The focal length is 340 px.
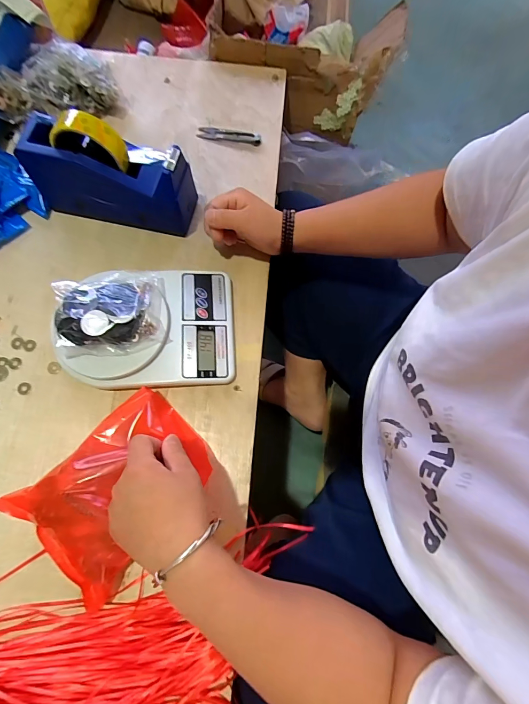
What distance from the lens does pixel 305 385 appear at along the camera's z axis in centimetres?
66.6

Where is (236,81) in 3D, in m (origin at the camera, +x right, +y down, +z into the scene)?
(-0.048, -0.447, 0.584)

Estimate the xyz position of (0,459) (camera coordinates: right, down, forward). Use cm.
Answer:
(-30.8, 12.6, 38.0)

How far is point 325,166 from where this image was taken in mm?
614

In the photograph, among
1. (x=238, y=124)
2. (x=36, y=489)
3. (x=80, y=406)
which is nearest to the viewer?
(x=36, y=489)

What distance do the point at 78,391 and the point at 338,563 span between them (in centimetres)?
36.4

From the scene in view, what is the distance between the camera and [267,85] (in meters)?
0.593

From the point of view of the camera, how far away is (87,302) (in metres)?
0.379

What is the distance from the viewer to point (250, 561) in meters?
0.358

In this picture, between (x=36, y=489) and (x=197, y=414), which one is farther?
(x=197, y=414)

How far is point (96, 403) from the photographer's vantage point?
1.330 ft

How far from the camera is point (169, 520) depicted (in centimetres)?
25.6

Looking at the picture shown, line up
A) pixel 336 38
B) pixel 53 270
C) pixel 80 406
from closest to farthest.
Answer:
pixel 80 406 → pixel 53 270 → pixel 336 38

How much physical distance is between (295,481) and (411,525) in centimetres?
51.3

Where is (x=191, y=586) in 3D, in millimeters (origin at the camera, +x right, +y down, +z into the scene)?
(-55, 174, 243)

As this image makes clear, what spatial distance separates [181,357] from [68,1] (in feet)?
3.491

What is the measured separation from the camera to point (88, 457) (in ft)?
1.063

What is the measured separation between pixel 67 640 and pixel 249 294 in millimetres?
431

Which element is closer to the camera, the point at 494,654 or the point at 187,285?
the point at 494,654

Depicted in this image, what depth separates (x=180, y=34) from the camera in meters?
0.935

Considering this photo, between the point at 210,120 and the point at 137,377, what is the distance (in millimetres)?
431

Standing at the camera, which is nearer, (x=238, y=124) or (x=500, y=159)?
(x=500, y=159)

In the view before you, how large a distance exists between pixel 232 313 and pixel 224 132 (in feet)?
1.035
